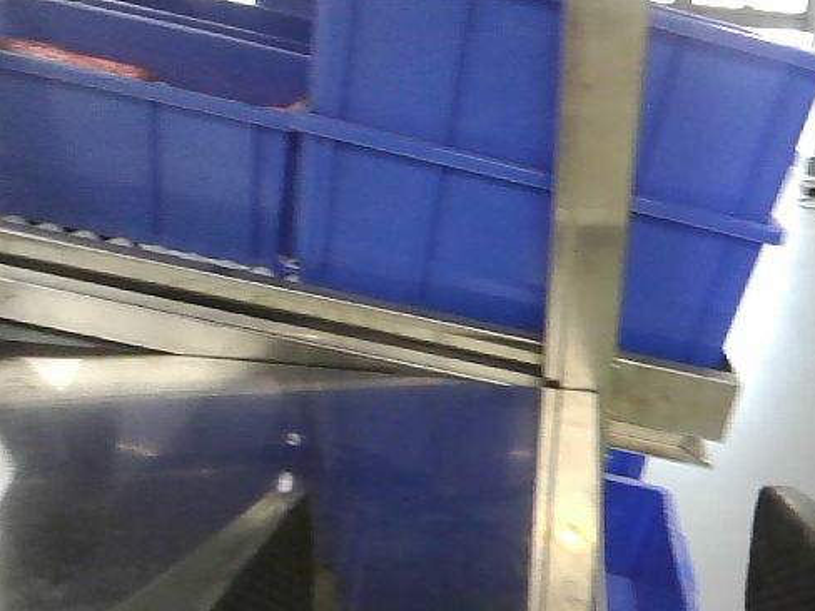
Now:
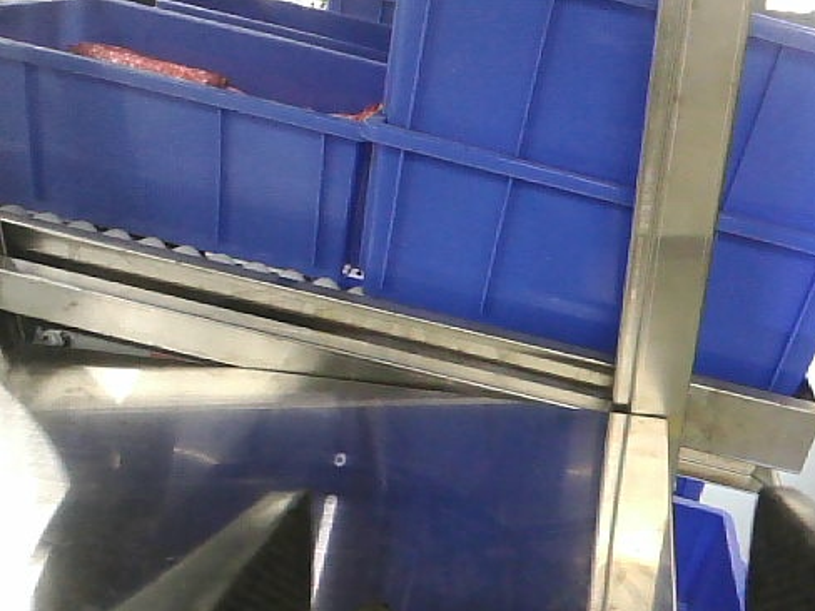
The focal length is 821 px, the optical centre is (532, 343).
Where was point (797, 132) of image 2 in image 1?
[708, 118]
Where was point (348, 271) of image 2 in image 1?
[283, 259]
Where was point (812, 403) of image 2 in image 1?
[731, 374]
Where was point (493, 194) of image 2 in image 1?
[423, 181]
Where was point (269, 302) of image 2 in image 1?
[205, 291]
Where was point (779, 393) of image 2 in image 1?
[699, 365]
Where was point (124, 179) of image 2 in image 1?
[53, 174]
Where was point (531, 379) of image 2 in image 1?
[465, 359]
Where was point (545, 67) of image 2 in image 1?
[469, 58]
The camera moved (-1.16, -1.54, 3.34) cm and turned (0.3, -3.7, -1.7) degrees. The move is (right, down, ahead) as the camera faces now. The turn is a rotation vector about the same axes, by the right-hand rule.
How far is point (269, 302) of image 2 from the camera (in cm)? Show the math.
In image 1: (205, 291)
Lens distortion: small
Corrected for the turn = (205, 291) rotated by (-0.3, 3.7, 1.7) degrees = (267, 288)
Shift in y = 288 − 302 = -14 px
Pixels from centre = 288 − 343 = -55 px
Depth = (focal length × move down − pixels from centre × move ahead) ÷ shift = (821 × (-1.54) − (-55) × 3.34) ÷ (-14) = (-1264.34 − (-183.7)) ÷ (-14) = -1080.64 ÷ (-14) = 77.2 cm
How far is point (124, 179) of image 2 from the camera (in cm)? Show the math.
In image 1: (53, 174)
Lens distortion: small
Corrected for the turn = (53, 174) rotated by (-0.3, 3.7, 1.7) degrees = (127, 171)
Shift in y = 171 − 179 = -8 px, too small to triangulate
Depth ≈ 83.6 cm
